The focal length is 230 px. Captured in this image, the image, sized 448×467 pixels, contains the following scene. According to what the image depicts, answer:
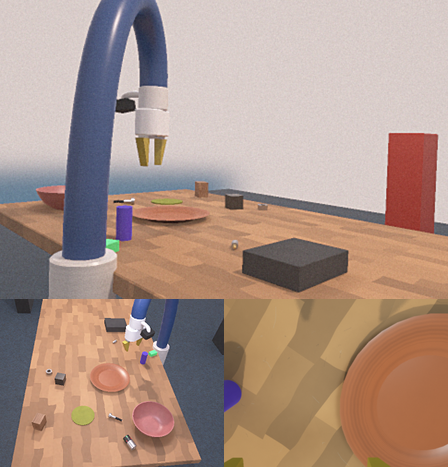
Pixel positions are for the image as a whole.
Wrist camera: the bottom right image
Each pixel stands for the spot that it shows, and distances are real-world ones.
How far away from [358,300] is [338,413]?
0.12 m

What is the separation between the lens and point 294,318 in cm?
22.8

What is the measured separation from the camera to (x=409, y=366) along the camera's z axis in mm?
236

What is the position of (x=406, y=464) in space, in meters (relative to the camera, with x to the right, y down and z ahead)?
(0.076, 0.088, 0.251)

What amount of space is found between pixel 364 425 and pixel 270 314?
0.15 metres

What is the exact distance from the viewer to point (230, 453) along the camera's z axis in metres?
0.26

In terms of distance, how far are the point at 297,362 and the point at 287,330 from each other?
34 millimetres

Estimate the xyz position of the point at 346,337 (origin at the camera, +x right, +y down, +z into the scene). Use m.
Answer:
(0.010, -0.047, 0.233)

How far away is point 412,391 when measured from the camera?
241 mm

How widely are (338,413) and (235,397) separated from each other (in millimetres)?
108

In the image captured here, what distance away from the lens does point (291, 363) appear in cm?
23.7

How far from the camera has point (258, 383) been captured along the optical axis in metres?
0.24

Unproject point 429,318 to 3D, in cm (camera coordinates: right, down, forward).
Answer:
(8.8, -6.0, 21.8)

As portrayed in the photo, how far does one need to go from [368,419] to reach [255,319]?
0.507 feet

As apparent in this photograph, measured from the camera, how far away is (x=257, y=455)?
25.6 cm

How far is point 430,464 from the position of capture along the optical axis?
0.826ft

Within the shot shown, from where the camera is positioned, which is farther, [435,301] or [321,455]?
[321,455]

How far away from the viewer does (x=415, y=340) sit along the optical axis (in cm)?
22.5
